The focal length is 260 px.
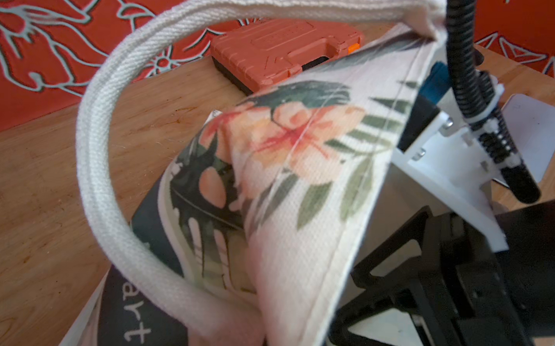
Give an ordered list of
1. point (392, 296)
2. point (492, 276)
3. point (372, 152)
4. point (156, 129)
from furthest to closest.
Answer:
1. point (156, 129)
2. point (392, 296)
3. point (492, 276)
4. point (372, 152)

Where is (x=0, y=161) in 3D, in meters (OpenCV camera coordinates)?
(-0.426, -0.015, 0.428)

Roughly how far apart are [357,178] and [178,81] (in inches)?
21.98

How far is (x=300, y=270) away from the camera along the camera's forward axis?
2.54 inches

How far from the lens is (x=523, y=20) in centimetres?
60.7

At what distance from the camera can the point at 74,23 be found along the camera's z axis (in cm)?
47.3

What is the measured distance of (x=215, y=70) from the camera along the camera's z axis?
57.4cm

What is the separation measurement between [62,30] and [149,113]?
0.179 m

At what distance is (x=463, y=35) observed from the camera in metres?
0.084

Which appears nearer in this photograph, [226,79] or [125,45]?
[125,45]

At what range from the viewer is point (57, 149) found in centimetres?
44.0

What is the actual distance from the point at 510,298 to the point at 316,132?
11.3 centimetres

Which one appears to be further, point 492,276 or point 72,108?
point 72,108

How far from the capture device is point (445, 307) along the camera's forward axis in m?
0.121

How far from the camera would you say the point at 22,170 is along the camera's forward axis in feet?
1.365

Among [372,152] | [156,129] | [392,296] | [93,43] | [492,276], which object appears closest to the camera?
[372,152]

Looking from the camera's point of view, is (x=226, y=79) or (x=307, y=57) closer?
(x=307, y=57)

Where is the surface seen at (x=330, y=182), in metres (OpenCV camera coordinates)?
(0.015, 0.003, 0.072)

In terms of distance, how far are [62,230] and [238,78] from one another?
345 mm

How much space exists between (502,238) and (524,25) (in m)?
0.771

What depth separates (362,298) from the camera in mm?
158

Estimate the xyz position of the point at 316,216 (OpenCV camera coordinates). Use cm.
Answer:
(1.0, 1.1, 6.8)

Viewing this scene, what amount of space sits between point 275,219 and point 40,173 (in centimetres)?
48.9
